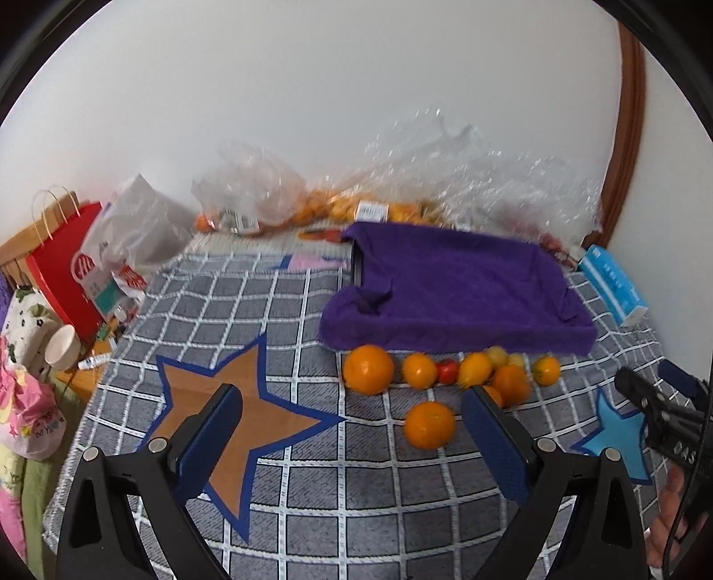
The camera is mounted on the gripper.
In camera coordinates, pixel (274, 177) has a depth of 305 mm.
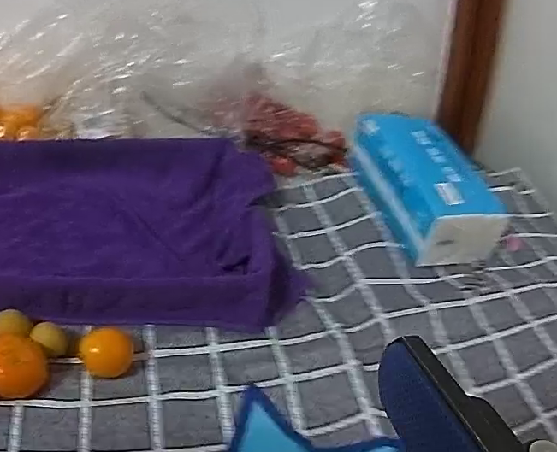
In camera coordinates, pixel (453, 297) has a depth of 402 mm.
